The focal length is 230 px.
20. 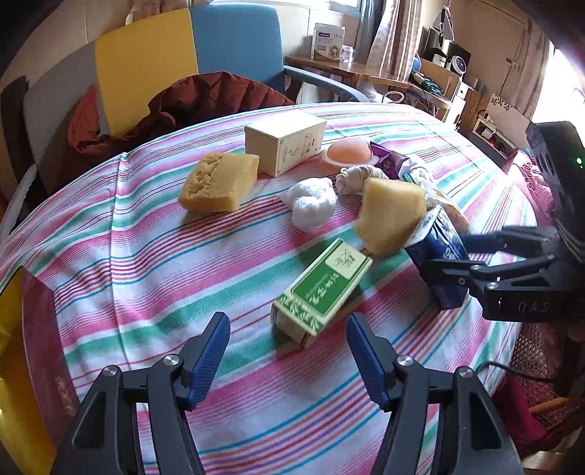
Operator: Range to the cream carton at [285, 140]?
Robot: approx. 8.4 in
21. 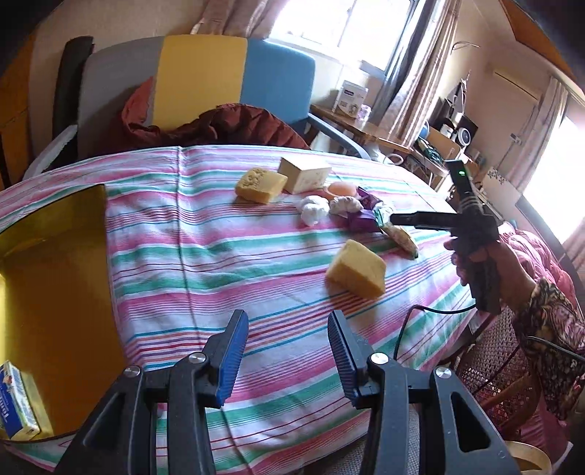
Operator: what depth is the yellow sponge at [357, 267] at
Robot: approx. 9.5 in
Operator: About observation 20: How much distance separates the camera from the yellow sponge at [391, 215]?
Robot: approx. 6.1 in
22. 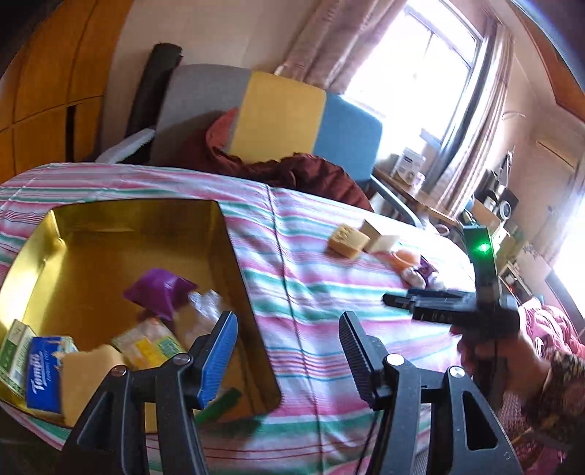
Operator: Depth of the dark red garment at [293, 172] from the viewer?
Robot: approx. 27.6 in
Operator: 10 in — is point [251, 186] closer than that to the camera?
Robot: nope
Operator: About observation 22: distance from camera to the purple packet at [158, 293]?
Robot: approx. 6.9 in
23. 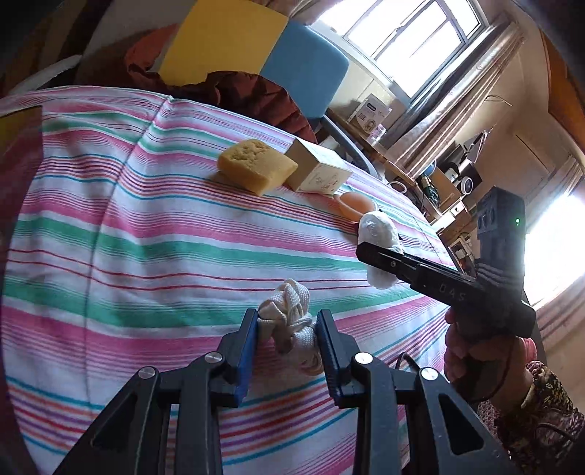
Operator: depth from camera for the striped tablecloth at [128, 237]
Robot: approx. 4.8 in
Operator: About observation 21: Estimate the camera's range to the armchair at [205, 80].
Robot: approx. 26.9 in
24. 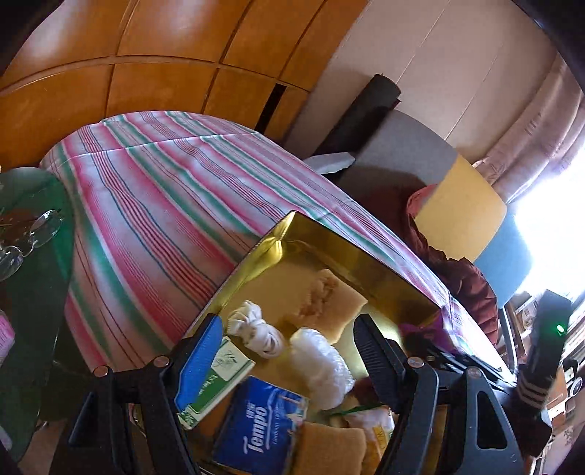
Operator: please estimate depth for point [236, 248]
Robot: approx. 10.2 in
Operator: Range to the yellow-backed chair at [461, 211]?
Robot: approx. 30.8 in
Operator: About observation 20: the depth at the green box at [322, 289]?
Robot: approx. 5.2 in
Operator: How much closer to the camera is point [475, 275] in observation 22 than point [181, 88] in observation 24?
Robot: 13.5 in
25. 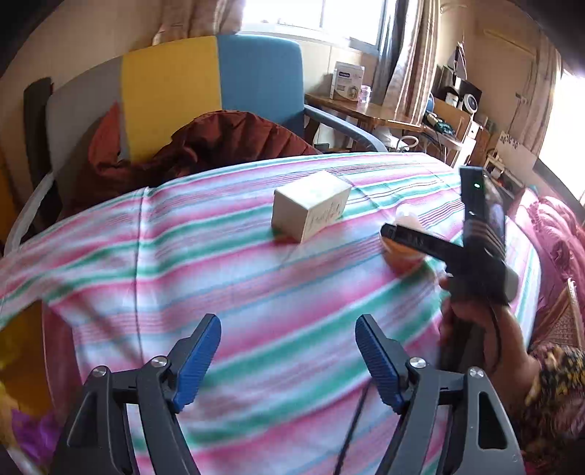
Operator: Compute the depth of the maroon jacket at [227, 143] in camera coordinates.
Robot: approx. 19.3 in
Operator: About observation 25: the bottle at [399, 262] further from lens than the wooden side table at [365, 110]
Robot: nope
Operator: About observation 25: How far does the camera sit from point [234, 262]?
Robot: approx. 9.3 in
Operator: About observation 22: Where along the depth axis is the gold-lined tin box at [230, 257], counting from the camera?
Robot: approx. 9.0 in
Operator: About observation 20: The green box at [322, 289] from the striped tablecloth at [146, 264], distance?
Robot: approx. 5.9 in
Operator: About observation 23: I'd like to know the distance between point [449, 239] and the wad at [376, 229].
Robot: approx. 112.5 in
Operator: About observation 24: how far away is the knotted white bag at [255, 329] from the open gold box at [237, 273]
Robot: approx. 1.9 in
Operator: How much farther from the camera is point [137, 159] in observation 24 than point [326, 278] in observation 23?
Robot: 3.1 in
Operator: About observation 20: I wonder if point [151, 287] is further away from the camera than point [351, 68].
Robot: nope
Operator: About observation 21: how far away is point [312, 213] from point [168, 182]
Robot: approx. 9.3 in
